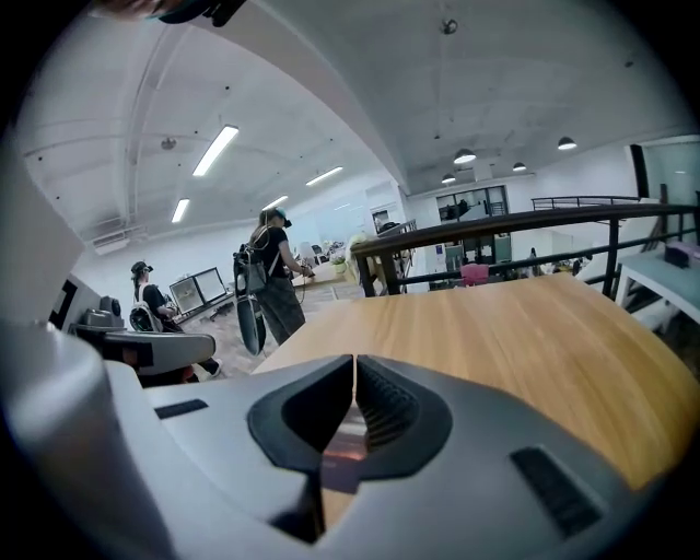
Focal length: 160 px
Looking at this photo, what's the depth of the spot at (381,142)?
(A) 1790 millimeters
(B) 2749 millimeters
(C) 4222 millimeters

(A) 1790 millimeters

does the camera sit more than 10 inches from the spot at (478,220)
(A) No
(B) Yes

(B) Yes

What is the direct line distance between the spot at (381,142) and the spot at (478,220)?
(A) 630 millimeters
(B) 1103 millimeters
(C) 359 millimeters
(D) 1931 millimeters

(D) 1931 millimeters

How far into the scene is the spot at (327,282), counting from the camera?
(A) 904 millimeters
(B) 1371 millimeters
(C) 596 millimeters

(B) 1371 millimeters

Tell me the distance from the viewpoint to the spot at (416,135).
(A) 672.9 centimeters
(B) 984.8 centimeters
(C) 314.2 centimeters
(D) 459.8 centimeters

(C) 314.2 centimeters

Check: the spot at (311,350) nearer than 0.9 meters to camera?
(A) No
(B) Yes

(B) Yes

